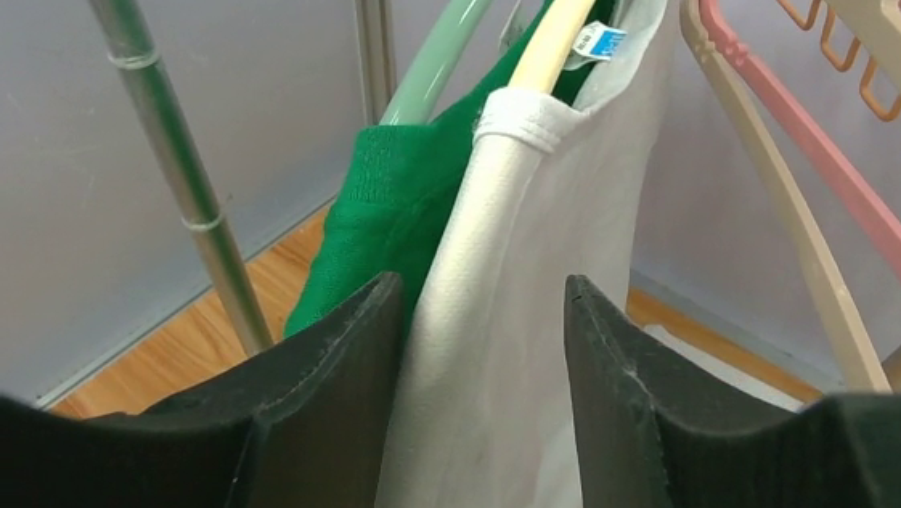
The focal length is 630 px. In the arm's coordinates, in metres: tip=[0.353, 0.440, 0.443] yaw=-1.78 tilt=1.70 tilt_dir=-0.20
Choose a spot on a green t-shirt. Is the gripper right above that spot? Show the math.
Green t-shirt: at (387, 219)
Spot straight below the gripper: (482, 290)
Gap right in the image ≈ -0.025 m
Gap up in the image ≈ 0.017 m
Image right, in the arm's axes = (cos(yaw), sin(yaw)) = (cos(-1.78), sin(-1.78)) = (-0.208, -0.978)
Image up, in the arm's axes = (-sin(yaw), cos(yaw)) = (0.978, -0.208)
Move = gap right × image right + gap up × image up = -0.025 × (-0.208, -0.978) + 0.017 × (0.978, -0.208) = (0.022, 0.021) m
Goal = tip + move = (0.353, 0.440) + (0.022, 0.021) = (0.375, 0.461) m
Distance to move = √(0.022² + 0.021²) = 0.030 m
Lined up (within 0.02 m)? 0.030 ≥ 0.02, so no
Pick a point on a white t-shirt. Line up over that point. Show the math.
White t-shirt: at (479, 494)
Spot straight below the gripper: (482, 290)
Gap right in the image ≈ 0.002 m
Gap up in the image ≈ -0.018 m
Image right, in the arm's axes = (cos(yaw), sin(yaw)) = (cos(-1.78), sin(-1.78)) = (-0.208, -0.978)
Image up, in the arm's axes = (-sin(yaw), cos(yaw)) = (0.978, -0.208)
Move = gap right × image right + gap up × image up = 0.002 × (-0.208, -0.978) + (-0.018) × (0.978, -0.208) = (-0.018, 0.002) m
Goal = tip + move = (0.353, 0.440) + (-0.018, 0.002) = (0.335, 0.442) m
Distance to move = √((-0.018)² + 0.002²) = 0.018 m
Lined up to begin with (within 0.02 m)? 0.018 < 0.02, so yes
